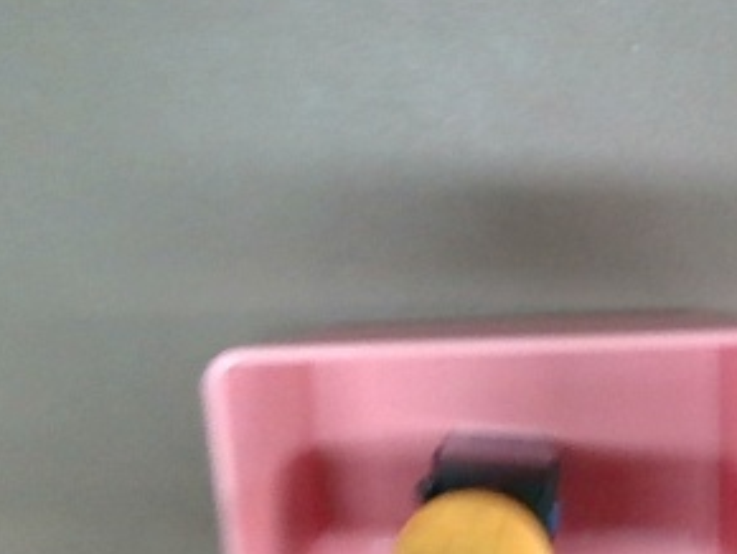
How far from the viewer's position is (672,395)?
0.965 ft

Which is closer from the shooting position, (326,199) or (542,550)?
(542,550)

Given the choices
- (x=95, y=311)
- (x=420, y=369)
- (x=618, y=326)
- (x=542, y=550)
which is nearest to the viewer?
(x=542, y=550)

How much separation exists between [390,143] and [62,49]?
10.1 cm

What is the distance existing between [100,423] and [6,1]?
0.130 m

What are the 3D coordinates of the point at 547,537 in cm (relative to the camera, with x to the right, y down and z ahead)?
(4.5, 6.6, 24.2)

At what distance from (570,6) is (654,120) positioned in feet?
0.136

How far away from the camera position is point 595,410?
0.299 m

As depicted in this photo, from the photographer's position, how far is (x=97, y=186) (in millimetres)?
317

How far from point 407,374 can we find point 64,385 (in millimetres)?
110

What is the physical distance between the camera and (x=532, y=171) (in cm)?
29.5

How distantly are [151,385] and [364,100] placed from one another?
0.112 metres

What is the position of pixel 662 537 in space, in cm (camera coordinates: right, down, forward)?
(9.4, 8.4, 30.2)

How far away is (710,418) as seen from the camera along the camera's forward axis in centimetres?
29.4

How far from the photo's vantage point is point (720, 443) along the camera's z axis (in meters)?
0.295

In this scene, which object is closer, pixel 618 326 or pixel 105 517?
pixel 618 326

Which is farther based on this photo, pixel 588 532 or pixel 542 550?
pixel 588 532

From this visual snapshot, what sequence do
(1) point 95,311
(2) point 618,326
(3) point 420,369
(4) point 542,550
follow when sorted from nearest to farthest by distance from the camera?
1. (4) point 542,550
2. (2) point 618,326
3. (3) point 420,369
4. (1) point 95,311

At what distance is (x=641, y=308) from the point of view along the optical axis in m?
0.294

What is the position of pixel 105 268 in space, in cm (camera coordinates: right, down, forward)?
(-8.0, -0.2, 32.0)

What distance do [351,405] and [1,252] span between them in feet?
0.388

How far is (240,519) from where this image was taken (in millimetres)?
250

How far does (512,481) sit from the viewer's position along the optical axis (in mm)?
254
